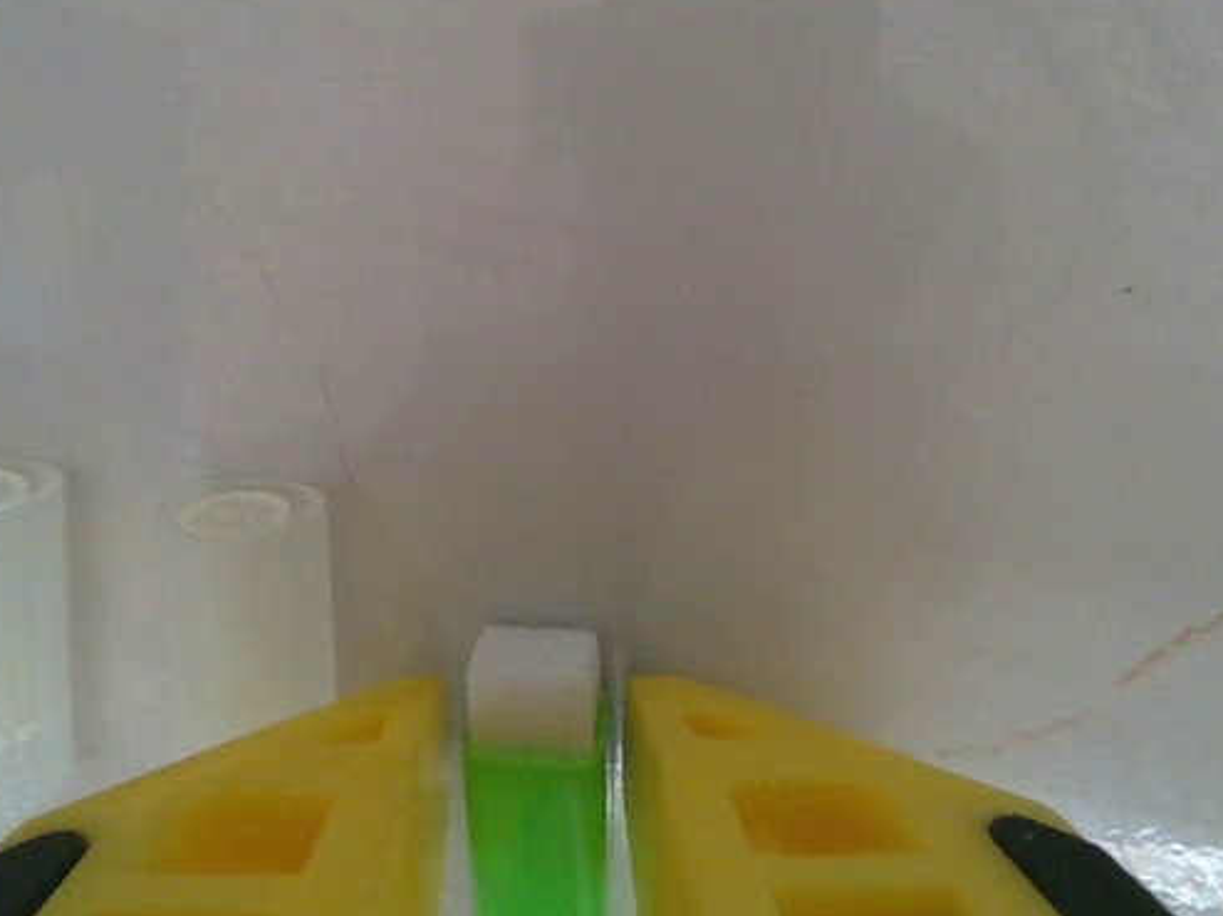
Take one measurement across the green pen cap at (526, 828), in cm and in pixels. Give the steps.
Physical size ≈ 1.2 cm
Endpoints: (469, 828), (605, 828)
Size in pixels = 605 − 469 = 136 px
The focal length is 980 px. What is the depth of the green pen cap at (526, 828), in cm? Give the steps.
Depth = focal length × physical size / size in pixels = 980 × 1.2 / 136 = 8.6 cm
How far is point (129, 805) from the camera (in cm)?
6.7
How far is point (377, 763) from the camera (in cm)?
7.3
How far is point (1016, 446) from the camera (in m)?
0.08
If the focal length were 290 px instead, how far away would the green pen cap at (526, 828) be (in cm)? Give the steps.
Depth = focal length × physical size / size in pixels = 290 × 1.2 / 136 = 2.6 cm
